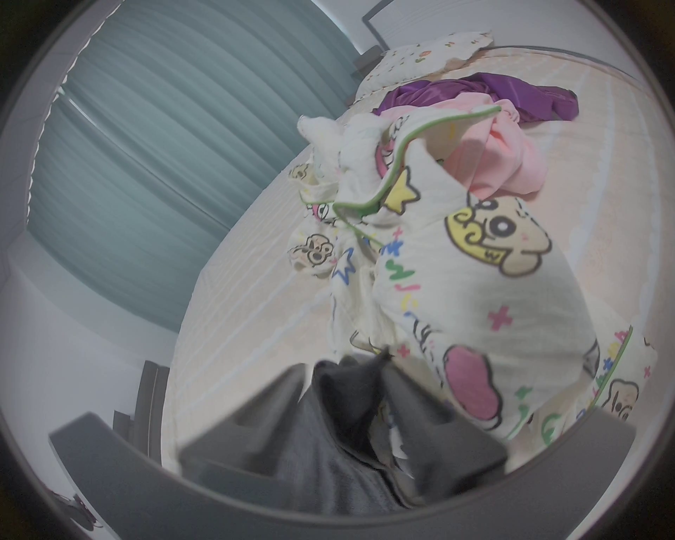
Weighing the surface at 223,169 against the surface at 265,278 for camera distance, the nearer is the surface at 265,278.
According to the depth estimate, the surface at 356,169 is 101 millimetres from the camera.
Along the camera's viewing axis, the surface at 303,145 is 1182 millimetres out.
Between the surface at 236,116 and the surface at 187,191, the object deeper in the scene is the surface at 187,191.
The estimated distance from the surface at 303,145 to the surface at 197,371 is 1445 millimetres.
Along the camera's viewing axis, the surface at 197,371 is 355 millimetres out.
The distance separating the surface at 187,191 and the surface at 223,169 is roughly 336 millimetres.
